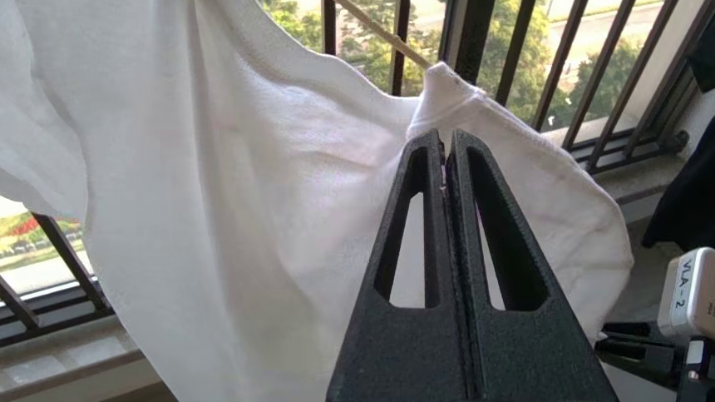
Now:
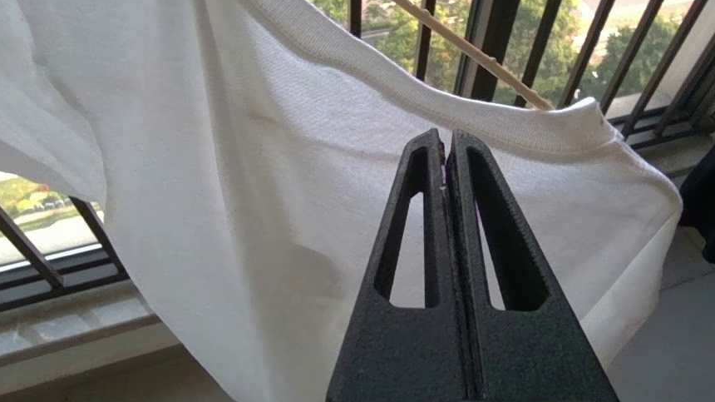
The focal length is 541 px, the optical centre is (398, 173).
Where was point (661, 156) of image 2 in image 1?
[632, 176]
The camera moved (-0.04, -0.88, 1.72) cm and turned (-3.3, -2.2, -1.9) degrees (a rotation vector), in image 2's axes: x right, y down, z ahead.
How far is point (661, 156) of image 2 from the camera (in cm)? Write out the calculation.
Same point in image 1: (632, 176)
Lens distortion: small
Corrected for the turn = (632, 176) rotated by (3.3, 2.2, 1.9) degrees = (658, 153)
Parallax in x = 658 - 661 = -3 px, too small to triangulate
Depth ≈ 145.6 cm
